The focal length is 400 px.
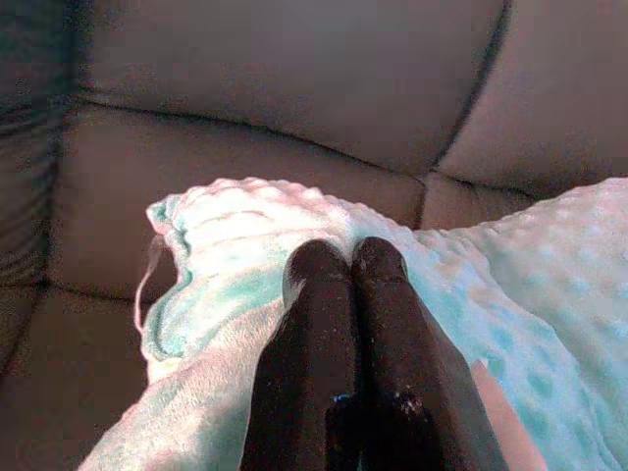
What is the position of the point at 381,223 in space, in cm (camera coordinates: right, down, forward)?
(2.1, -0.5, 13.4)

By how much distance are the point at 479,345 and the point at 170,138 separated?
49.6 cm

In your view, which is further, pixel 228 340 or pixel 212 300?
pixel 212 300

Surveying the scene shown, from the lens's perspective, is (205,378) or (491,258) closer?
(205,378)

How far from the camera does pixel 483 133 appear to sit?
2.064 feet

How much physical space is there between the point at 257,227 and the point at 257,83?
0.410m

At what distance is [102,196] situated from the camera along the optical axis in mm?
505

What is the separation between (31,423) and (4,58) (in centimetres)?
37.6

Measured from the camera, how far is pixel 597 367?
128 mm

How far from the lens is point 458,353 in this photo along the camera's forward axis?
0.069 m

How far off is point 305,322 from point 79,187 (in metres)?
0.536

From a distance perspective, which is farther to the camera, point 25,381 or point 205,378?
point 25,381

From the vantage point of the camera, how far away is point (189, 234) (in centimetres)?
15.6

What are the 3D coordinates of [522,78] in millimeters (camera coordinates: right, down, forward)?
(305, -240, 598)

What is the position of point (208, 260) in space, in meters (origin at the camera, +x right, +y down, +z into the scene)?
(-0.037, 0.008, 0.134)

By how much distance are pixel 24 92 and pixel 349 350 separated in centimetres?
54.3

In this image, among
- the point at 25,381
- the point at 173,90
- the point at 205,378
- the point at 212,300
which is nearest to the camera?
the point at 205,378

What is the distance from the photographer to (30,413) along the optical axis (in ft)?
1.316

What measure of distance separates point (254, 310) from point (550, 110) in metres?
0.677

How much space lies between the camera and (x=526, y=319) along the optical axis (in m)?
0.130

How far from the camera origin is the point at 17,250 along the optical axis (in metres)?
0.486

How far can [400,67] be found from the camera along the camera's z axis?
1.723ft

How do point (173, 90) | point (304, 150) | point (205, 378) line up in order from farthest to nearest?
point (304, 150)
point (173, 90)
point (205, 378)
